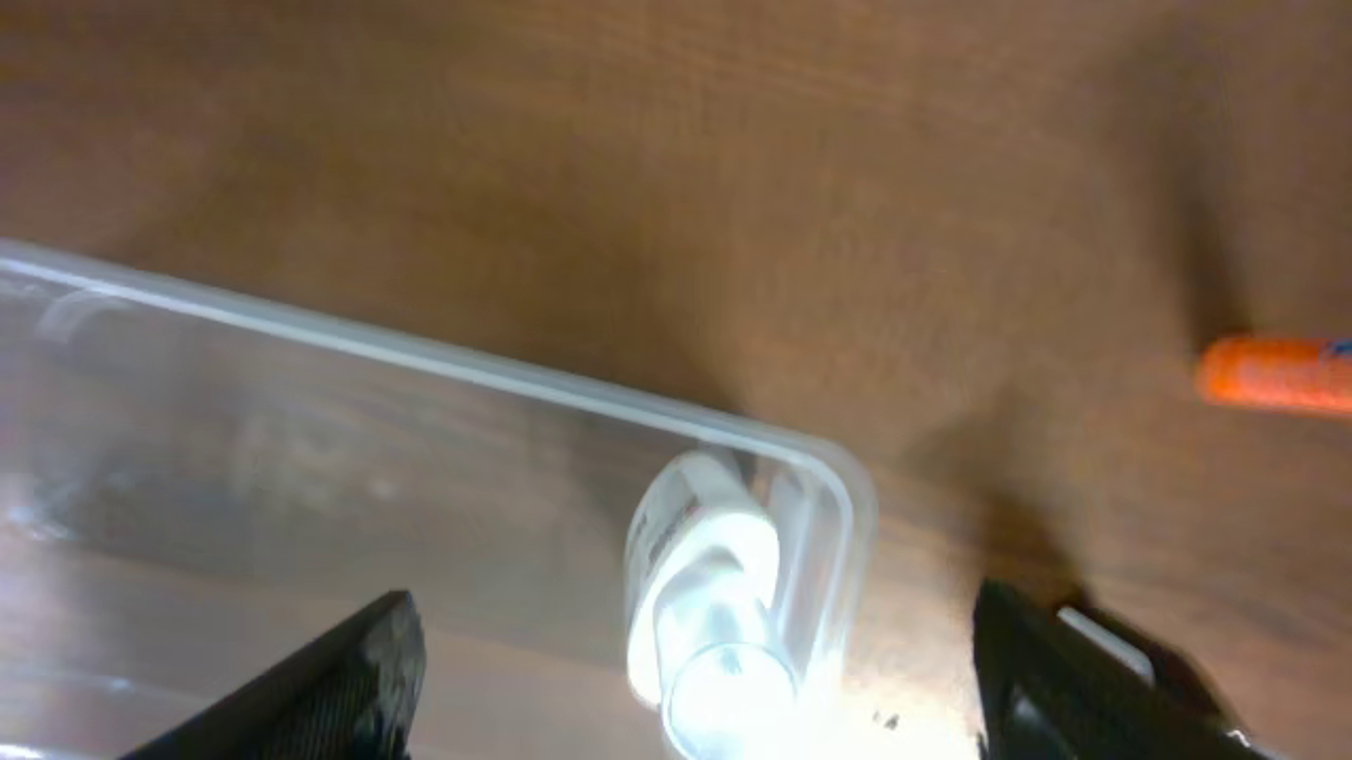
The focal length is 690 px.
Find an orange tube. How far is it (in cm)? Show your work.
Pixel: (1270, 372)
Endpoints: (1273, 407), (1278, 338)
Size in pixels = √((1278 − 1273)² + (407 − 338)²) = 69 px
Actual size ≈ 2.7 cm
Depth = focal length × actual size ÷ size in pixels = 690 × 2.7 ÷ 69 = 27.0 cm
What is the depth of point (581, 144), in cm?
27.6
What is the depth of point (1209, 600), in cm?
29.8
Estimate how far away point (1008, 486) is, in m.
0.29
